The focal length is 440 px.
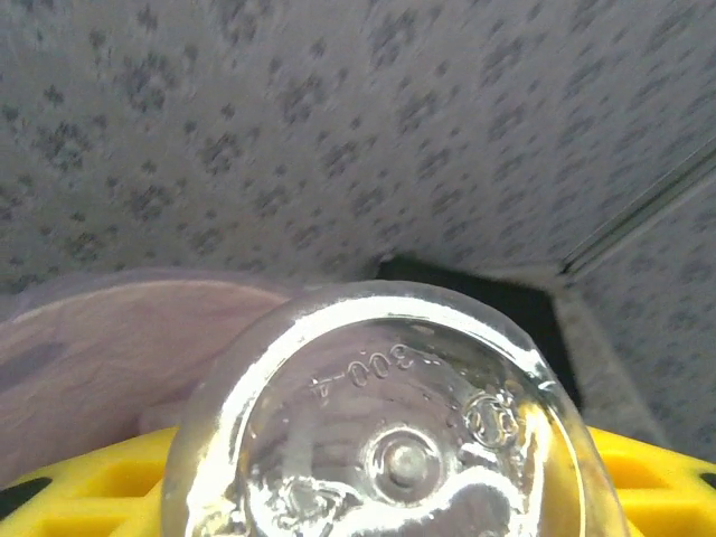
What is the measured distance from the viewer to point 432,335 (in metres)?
0.076

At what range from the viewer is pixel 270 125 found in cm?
37.6

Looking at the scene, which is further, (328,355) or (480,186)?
(480,186)

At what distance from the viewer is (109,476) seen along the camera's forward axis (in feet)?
0.224

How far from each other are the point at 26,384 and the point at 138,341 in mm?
55

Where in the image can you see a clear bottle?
(392, 448)

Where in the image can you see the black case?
[492, 302]

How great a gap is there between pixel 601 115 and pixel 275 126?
15.23 inches

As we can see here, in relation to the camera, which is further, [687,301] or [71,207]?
[687,301]

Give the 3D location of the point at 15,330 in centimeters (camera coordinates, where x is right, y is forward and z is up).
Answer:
(-15.6, 19.4, -2.7)

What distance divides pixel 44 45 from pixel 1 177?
4.95 inches

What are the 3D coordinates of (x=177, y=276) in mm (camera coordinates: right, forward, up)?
(-98, 230, -4)

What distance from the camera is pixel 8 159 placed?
0.325 metres

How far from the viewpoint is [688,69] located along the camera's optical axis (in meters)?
0.494

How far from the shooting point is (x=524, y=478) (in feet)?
0.220

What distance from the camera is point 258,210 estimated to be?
1.530 feet

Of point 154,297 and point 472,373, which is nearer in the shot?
point 472,373

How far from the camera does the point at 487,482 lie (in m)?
0.067

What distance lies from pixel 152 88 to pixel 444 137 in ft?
0.918
